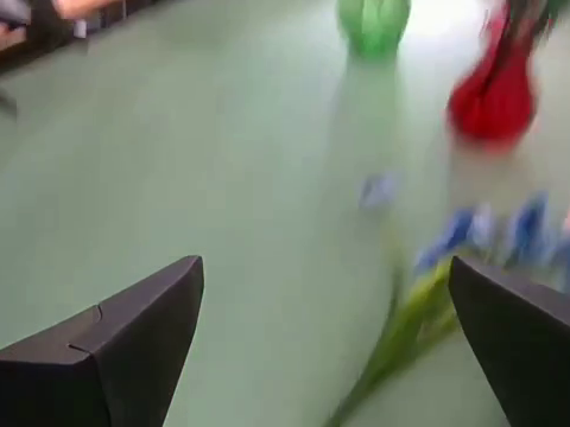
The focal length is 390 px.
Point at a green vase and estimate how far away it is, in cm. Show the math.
Pixel: (371, 18)
Edges: (342, 28), (404, 28)
Span in the image = 404 - 342 = 62 px
Physical span: about 5.9 cm
Depth = focal length * physical span / span in the image = 390 * 5.9 / 62 = 37.1 cm
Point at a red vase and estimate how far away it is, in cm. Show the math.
Pixel: (493, 102)
Edges: (472, 143), (528, 37)
Span in the image = sqrt((528 - 472)^2 + (143 - 37)^2) = 120 px
Physical span: about 8.5 cm
Depth = focal length * physical span / span in the image = 390 * 8.5 / 120 = 27.6 cm
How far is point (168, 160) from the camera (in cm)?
38.8
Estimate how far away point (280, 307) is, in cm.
29.0
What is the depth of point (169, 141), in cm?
40.0
